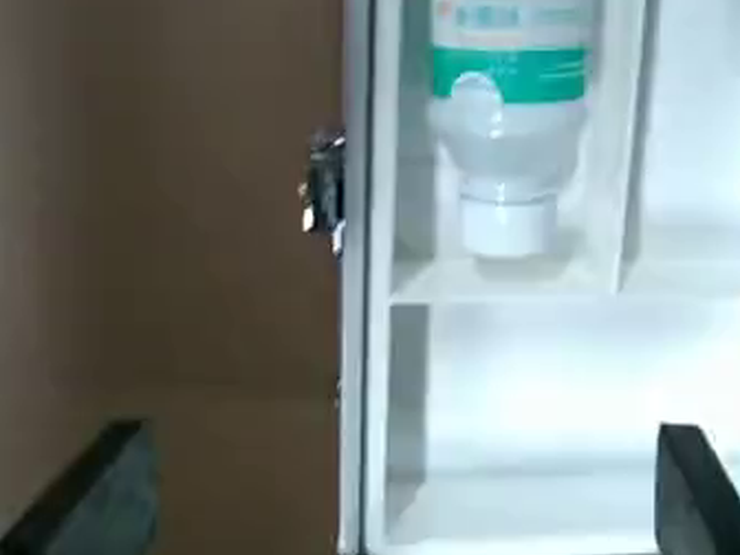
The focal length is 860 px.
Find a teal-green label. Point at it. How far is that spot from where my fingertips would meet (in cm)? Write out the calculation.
Where the fingertips would meet: pixel (410, 437), depth ≈ 15.6 cm
Teal-green label: pixel (531, 75), depth ≈ 22.0 cm
Forward = object depth - fingertip depth = 22.0 - 15.6 = 6.4 cm
Right of the fingertips ≈ 2.8 cm
Down from the fingertips ≈ -7.2 cm
Distance = √(forward² + right² + down²) = √(6.4² + 2.8² + (-7.2)²) = 10.0 cm
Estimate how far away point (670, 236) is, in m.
0.282
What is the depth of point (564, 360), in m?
0.284
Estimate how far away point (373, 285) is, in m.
0.233
